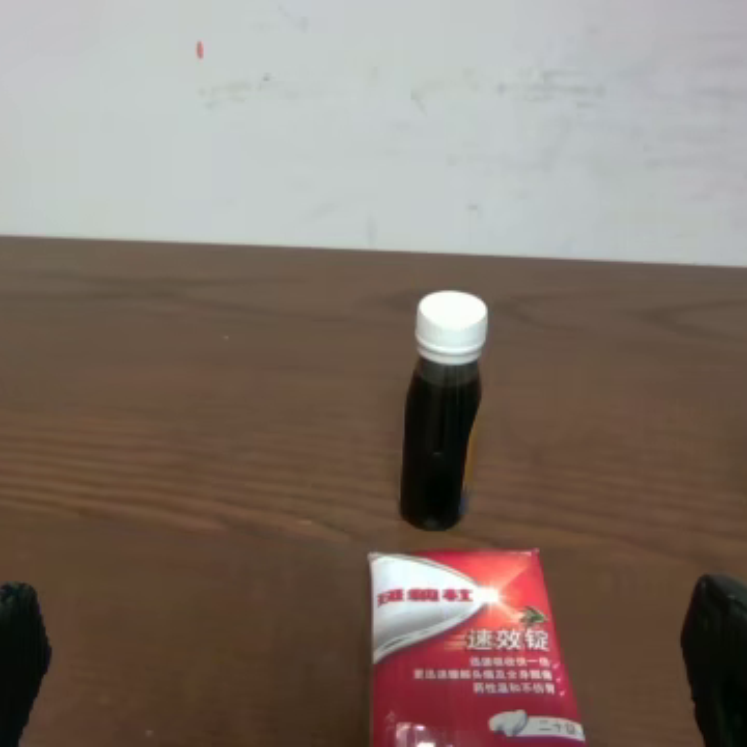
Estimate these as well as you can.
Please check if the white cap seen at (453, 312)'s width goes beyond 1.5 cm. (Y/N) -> Y.
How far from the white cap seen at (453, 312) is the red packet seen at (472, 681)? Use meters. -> approx 0.140 m
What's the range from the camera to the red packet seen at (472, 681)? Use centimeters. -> Maybe 22.4 cm.
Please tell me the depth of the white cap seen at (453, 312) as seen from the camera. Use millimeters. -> Maybe 280 mm.
